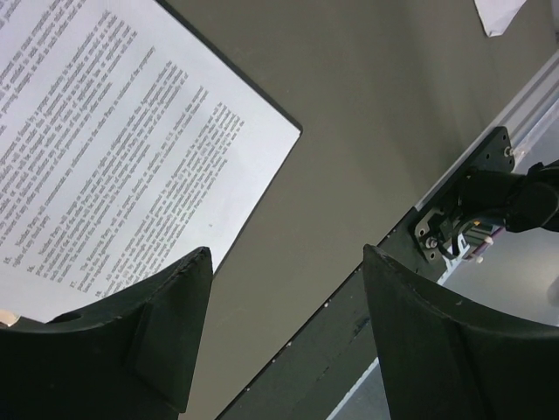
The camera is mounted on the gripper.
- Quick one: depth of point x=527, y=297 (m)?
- Roughly 0.597m.
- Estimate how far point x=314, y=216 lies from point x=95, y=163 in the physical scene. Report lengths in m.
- Roughly 0.184m.
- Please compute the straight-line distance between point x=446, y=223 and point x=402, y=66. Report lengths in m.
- Roughly 0.186m.
